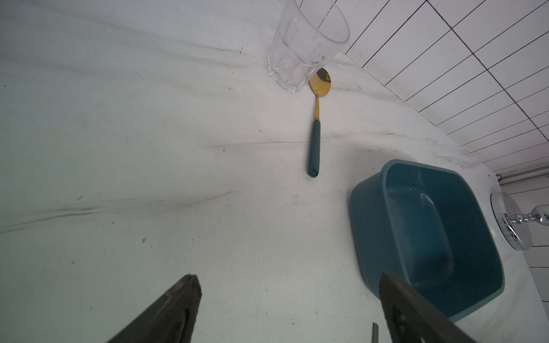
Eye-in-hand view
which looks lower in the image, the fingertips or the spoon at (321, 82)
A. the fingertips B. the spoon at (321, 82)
A.
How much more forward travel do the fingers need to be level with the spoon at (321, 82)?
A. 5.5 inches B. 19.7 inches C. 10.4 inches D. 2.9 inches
C.
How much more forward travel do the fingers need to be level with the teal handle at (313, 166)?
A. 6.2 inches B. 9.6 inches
A.
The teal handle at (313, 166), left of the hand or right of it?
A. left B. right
B.
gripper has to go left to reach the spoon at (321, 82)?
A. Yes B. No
B.
